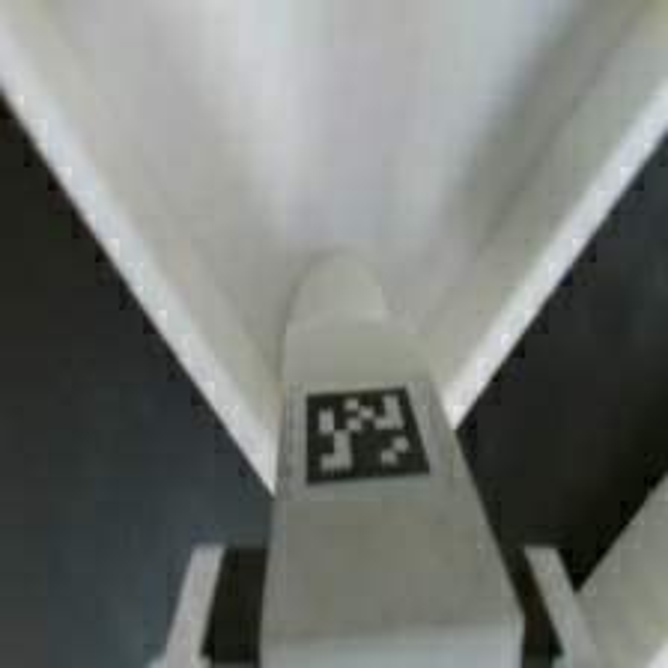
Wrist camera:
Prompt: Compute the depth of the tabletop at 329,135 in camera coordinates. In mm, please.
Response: 134 mm

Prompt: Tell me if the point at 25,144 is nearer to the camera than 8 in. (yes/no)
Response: Yes

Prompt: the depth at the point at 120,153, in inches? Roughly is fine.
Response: 5 in

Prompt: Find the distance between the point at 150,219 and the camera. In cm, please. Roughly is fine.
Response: 13 cm

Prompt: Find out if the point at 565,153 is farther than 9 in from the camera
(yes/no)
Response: No

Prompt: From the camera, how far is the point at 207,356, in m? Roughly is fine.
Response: 0.12 m

